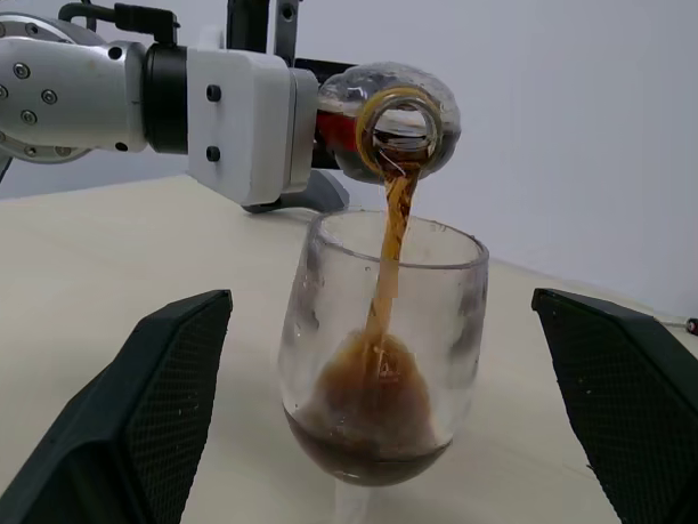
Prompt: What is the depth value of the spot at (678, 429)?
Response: 62 millimetres

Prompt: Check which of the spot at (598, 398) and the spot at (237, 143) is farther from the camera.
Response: the spot at (237, 143)

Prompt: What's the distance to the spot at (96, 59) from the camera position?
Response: 181 millimetres

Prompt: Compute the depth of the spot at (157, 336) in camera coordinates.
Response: 71 millimetres

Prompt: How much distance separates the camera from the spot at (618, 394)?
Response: 74 millimetres

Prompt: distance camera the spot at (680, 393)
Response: 62 millimetres

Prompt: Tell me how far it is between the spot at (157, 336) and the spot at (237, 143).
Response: 105 millimetres

